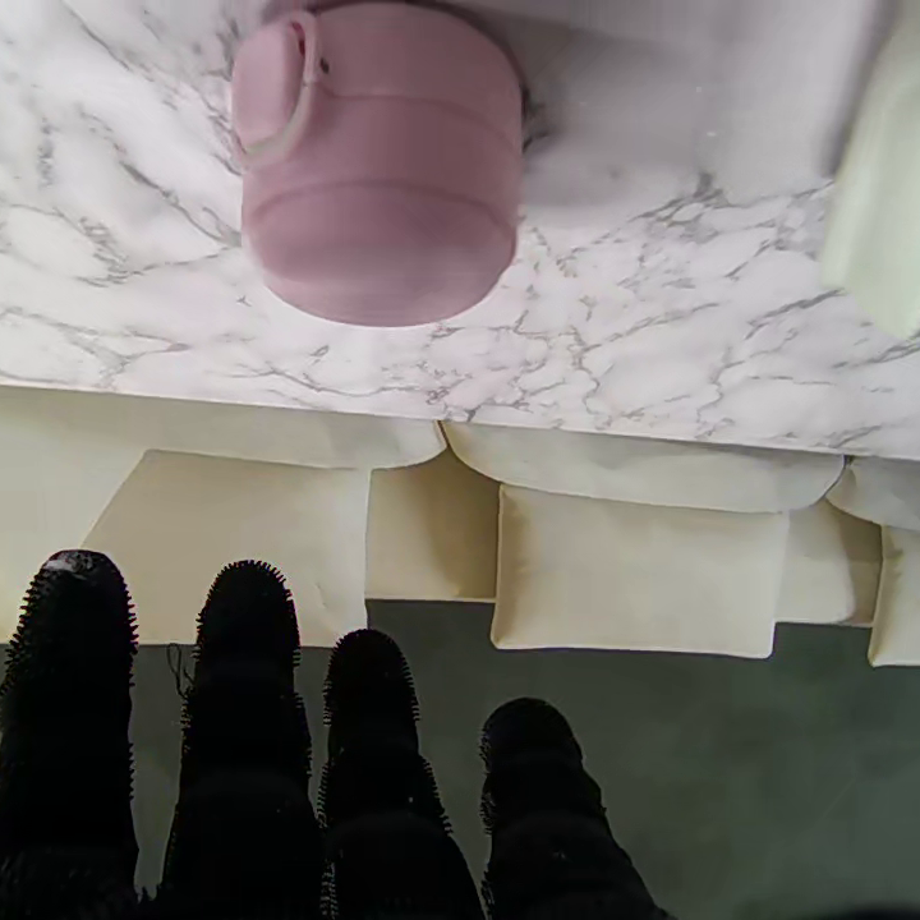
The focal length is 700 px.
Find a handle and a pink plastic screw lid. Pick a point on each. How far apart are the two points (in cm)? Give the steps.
Handle: pixel (266, 151), depth ≈ 14.0 cm
Pink plastic screw lid: pixel (380, 100), depth ≈ 13.4 cm
Difference in the image plane ≈ 2.4 cm
Depth difference = 14.0 - 13.4 = 0.6 cm
Straight-line distance = sqrt(difference in the image plane^2 + depth difference^2) = sqrt(2.4^2 + 0.6^2) = 2.5 cm
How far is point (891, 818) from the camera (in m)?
0.72
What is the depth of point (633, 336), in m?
0.32
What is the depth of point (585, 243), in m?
0.23
